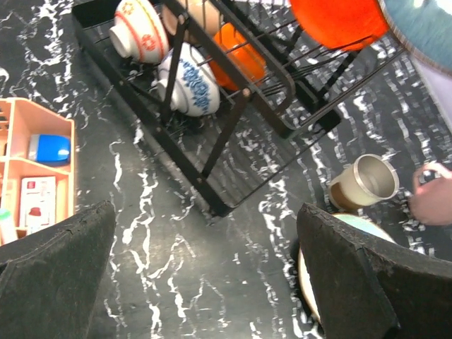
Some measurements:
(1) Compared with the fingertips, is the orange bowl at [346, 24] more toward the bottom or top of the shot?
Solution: Top.
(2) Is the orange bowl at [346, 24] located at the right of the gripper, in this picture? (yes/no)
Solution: Yes.
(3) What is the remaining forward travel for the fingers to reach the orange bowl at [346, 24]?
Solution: 258 millimeters.
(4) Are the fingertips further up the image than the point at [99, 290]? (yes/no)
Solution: Yes.
